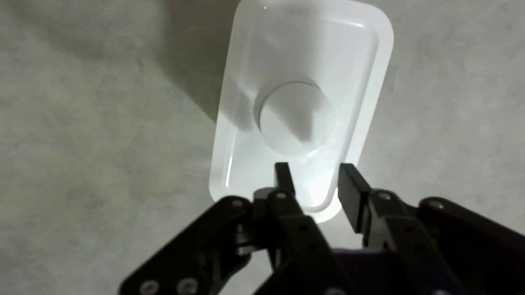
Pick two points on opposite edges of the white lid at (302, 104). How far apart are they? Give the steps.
Actual span ~ 11.0 cm
Endpoints: (222, 87), (371, 119)
Span in pixels = sqrt((371 - 222)**2 + (119 - 87)**2) = 152 px
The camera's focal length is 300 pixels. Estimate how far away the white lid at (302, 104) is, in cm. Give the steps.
Depth = focal length * actual span / span in pixels = 300 * 11.0 / 152 = 21.7 cm
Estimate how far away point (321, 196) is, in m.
0.23
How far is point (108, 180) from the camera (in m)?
0.39
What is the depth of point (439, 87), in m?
0.37
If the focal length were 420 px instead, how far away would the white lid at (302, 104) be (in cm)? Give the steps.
Depth = focal length * actual span / span in pixels = 420 * 11.0 / 152 = 30.4 cm
